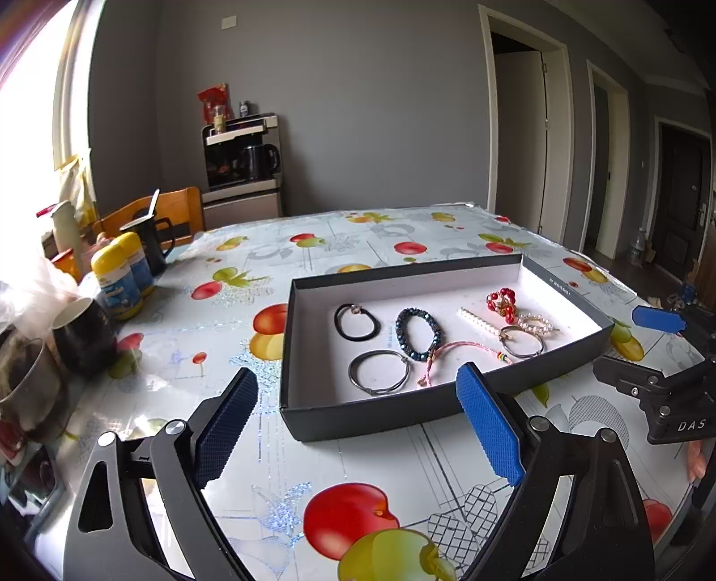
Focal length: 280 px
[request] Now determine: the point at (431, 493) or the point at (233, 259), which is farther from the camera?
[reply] The point at (233, 259).
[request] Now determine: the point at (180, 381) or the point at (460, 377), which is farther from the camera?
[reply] The point at (180, 381).
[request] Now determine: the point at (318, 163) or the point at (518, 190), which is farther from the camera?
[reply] The point at (518, 190).
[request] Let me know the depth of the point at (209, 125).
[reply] 104.0 centimeters.
